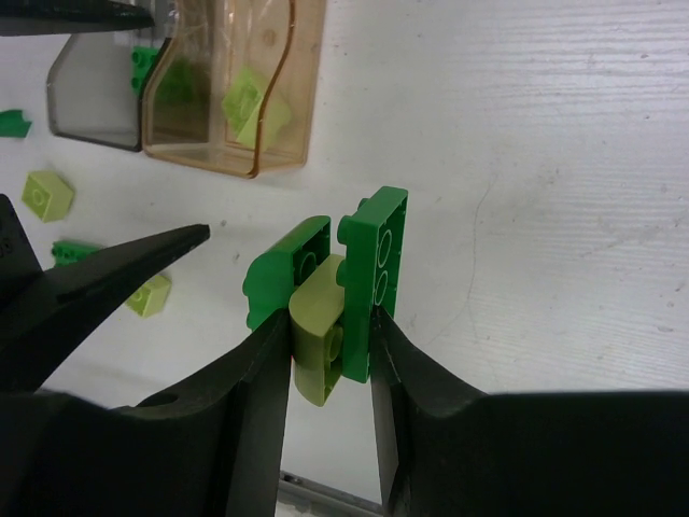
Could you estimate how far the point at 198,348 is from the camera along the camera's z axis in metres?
0.359

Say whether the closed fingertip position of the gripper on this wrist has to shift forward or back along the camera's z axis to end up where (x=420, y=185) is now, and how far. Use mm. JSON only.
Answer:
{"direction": "forward", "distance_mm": 107}

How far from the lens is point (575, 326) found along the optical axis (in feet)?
0.793

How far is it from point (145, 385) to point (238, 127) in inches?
10.57

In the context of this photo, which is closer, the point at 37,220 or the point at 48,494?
the point at 48,494

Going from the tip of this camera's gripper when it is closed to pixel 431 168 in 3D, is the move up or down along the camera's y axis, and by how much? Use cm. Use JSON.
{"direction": "up", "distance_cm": 7.4}

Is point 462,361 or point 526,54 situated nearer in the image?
point 526,54

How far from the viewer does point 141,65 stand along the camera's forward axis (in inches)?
11.13

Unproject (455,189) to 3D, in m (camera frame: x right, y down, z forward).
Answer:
(0.064, -0.042, 0.248)

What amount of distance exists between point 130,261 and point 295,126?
0.142 m

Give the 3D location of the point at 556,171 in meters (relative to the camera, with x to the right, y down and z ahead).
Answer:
(0.112, -0.048, 0.227)

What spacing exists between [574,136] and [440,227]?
8.5 centimetres

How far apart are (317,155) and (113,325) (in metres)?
0.263

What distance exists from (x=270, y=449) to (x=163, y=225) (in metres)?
0.287

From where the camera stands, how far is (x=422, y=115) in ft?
0.806

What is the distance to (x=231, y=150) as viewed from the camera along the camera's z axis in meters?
0.299

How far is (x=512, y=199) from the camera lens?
0.781 ft

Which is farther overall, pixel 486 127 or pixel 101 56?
pixel 101 56

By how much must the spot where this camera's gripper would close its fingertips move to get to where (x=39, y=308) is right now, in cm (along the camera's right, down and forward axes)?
(-10.5, -0.2, 0.2)

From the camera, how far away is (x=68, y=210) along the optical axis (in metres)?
0.378

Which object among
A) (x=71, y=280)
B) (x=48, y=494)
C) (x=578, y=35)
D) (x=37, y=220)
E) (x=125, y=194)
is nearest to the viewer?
(x=48, y=494)

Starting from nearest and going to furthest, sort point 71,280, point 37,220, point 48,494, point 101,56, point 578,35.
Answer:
point 48,494 < point 71,280 < point 578,35 < point 101,56 < point 37,220

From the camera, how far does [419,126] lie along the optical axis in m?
0.248

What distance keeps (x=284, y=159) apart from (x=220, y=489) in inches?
9.49

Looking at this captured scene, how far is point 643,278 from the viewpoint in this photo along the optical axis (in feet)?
0.732

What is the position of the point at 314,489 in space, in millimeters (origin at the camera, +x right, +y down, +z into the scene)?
(-26, 189, 350)

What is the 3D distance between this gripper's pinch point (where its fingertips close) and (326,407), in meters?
0.196
